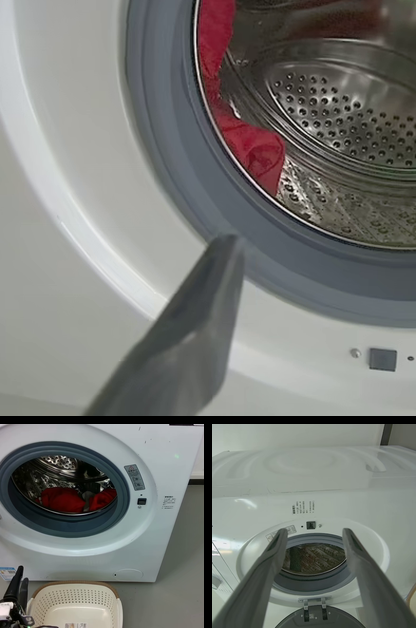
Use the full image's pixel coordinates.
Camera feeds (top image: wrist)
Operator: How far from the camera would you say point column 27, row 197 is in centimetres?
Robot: 41.7 centimetres
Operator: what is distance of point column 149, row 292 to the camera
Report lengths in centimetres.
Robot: 44.2 centimetres
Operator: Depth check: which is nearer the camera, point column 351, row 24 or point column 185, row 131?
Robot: point column 185, row 131
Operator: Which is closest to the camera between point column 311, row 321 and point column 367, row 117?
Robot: point column 311, row 321
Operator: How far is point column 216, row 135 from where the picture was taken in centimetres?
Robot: 44.6 centimetres
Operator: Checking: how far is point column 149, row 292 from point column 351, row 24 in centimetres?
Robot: 46.0 centimetres
